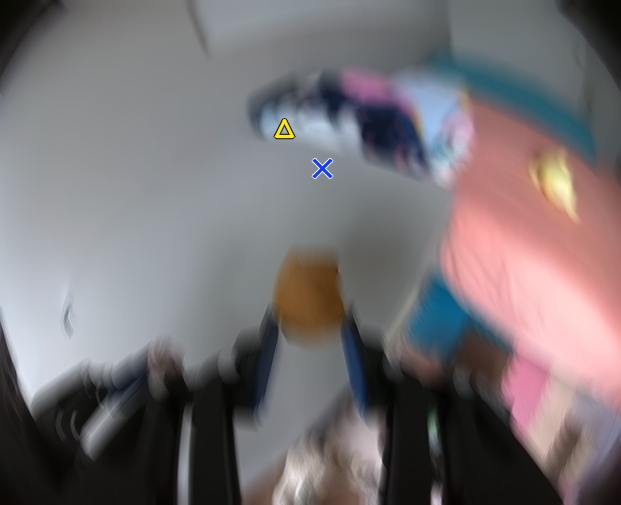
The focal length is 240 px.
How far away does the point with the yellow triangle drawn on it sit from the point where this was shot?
51.0 centimeters
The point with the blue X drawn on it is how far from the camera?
33.2 centimeters
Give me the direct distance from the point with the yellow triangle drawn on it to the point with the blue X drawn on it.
26.9 centimeters
